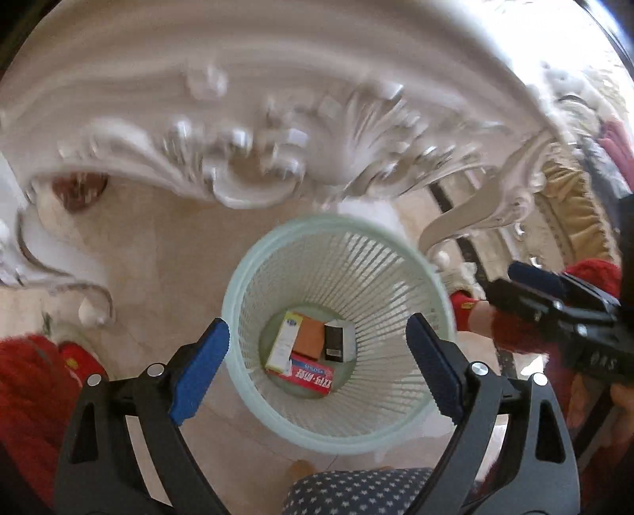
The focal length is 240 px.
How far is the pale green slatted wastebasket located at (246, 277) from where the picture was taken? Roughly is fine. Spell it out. Twenty-two centimetres.
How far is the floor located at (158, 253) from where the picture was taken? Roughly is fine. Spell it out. Forty-two centimetres.
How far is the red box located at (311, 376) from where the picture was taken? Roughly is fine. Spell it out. Thirty-six centimetres.
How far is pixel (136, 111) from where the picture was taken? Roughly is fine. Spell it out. Ten centimetres.
